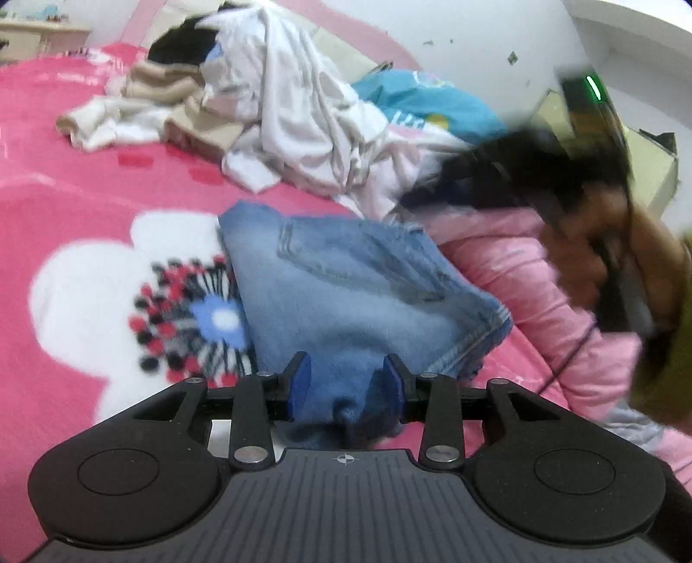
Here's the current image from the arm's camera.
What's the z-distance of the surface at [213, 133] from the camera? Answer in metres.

0.366 metres

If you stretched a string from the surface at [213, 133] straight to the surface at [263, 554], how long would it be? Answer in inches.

17.3 inches

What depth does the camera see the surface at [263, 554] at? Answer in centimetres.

3.5 centimetres

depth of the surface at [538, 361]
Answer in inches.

16.7 inches

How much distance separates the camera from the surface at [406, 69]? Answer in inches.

51.8 inches

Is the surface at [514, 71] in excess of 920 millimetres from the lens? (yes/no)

Yes

